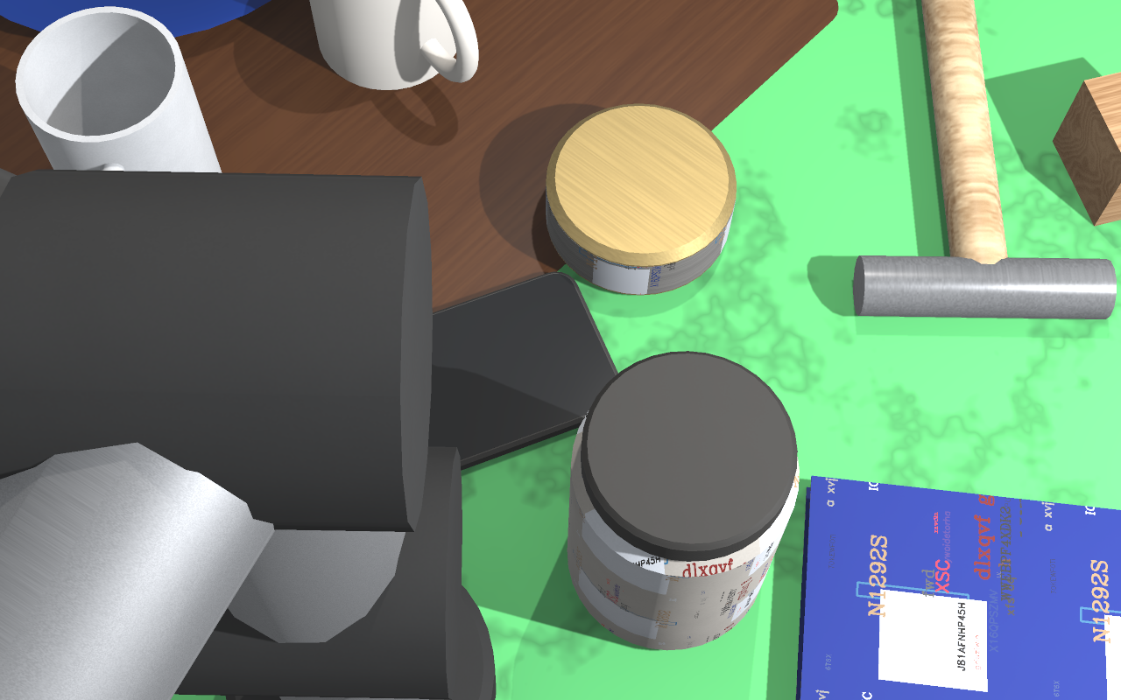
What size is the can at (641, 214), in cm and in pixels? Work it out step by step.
Physical size ≈ 8.8 cm
Edge pixels: (641, 104), (641, 294)
Size in pixels = 294 − 104 = 190 px
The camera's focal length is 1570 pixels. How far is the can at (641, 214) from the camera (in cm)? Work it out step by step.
Depth = focal length × physical size ÷ size in pixels = 1570 × 8.8 ÷ 190 = 72.7 cm
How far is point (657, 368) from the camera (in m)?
0.559
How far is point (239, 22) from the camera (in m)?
0.774
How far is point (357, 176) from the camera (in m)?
0.345
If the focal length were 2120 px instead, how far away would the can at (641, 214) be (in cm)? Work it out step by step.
Depth = focal length × physical size ÷ size in pixels = 2120 × 8.8 ÷ 190 = 98.2 cm
